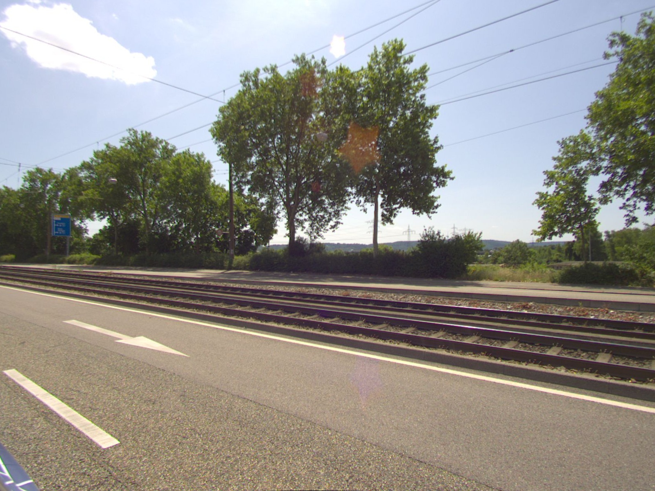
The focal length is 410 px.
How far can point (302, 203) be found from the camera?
1488 inches

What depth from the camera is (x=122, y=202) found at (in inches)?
1811

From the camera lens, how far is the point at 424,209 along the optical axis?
3057 centimetres

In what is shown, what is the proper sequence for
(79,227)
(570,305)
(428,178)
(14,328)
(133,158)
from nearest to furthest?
(14,328) < (570,305) < (428,178) < (133,158) < (79,227)

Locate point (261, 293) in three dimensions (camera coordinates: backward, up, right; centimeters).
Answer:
(-1629, -186, -264)

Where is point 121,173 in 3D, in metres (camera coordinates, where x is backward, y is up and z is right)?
(-46.10, 8.03, -23.56)

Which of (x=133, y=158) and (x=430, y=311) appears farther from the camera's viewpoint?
(x=133, y=158)

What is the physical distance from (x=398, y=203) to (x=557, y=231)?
38.3 ft

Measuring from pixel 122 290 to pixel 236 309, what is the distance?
855cm

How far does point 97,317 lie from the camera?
30.8 feet

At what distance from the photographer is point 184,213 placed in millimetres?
44792

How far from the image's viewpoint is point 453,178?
29685mm

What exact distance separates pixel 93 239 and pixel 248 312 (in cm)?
7492

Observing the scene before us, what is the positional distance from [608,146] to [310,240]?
79.5 ft

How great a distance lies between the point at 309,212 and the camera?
124 ft

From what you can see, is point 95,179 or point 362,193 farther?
point 95,179

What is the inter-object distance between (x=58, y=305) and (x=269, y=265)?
967 inches

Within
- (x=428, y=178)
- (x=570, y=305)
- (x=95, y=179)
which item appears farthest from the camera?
(x=95, y=179)

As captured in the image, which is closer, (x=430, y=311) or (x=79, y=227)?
(x=430, y=311)

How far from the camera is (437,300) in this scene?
12.8 metres

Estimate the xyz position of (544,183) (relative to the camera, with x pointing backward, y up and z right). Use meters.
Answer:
(-24.12, 3.52, 12.59)

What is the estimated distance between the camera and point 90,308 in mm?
10856

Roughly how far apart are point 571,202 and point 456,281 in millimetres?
7421
